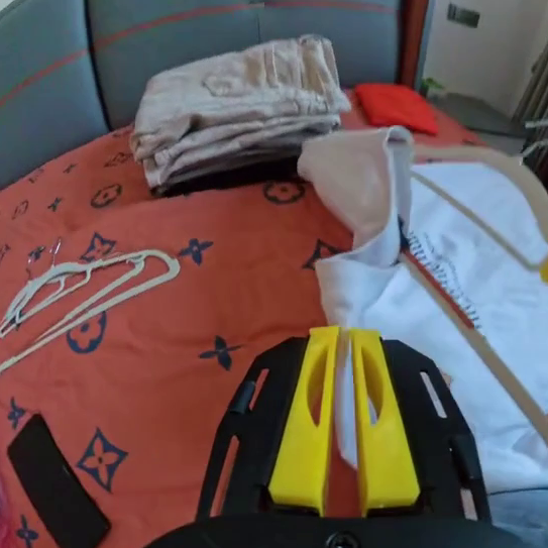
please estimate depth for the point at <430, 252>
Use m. about 0.414 metres
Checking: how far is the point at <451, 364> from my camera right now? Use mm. about 284 millimetres
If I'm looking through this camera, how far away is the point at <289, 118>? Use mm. about 516 millimetres
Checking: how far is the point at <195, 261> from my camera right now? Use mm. about 448 millimetres
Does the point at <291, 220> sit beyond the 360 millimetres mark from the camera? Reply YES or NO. YES
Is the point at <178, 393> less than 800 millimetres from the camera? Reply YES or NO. YES
